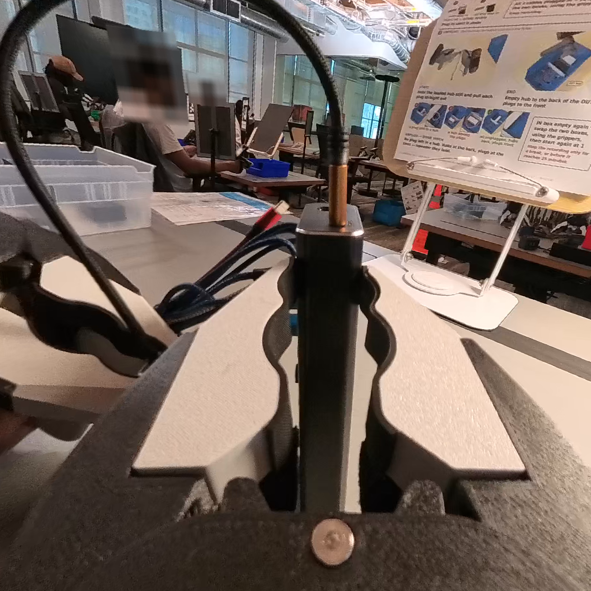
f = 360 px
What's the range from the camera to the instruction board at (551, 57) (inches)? 15.9
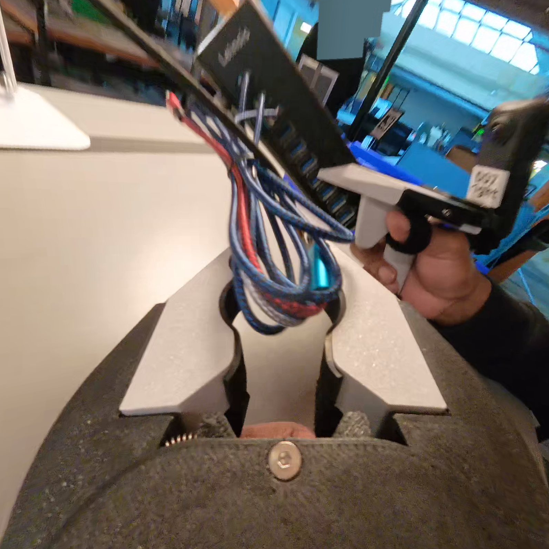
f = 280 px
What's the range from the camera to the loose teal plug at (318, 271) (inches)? 3.9
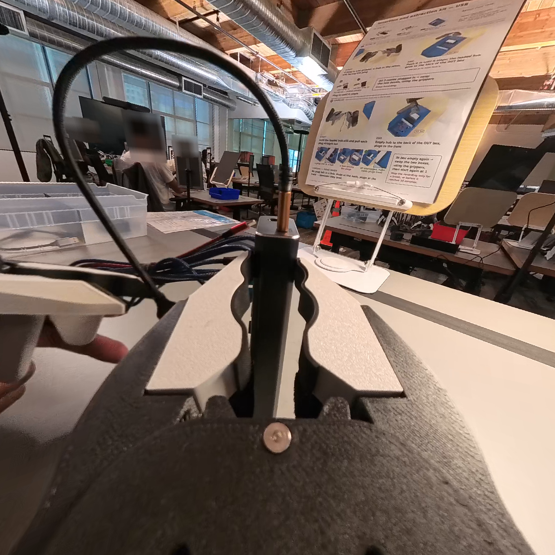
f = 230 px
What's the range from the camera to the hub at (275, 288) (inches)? 5.3
